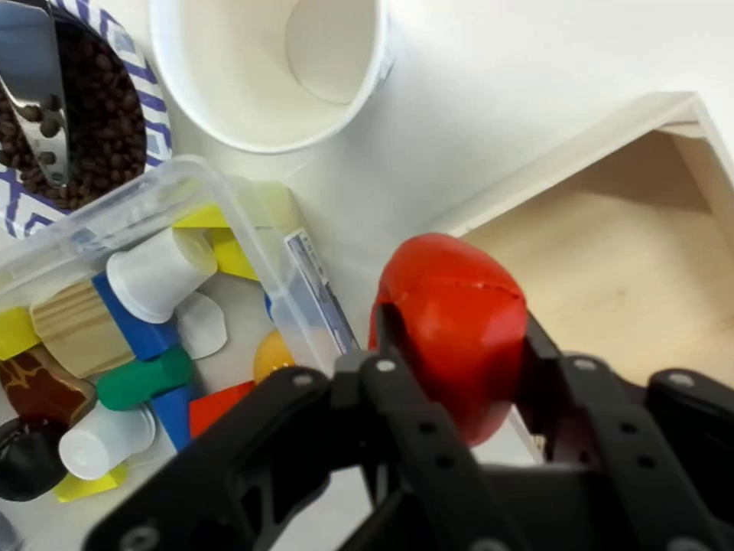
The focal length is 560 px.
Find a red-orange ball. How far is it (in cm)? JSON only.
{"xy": [453, 307], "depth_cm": 14.3}
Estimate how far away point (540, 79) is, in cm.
27.9
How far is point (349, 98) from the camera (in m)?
0.298
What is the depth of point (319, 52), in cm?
29.6
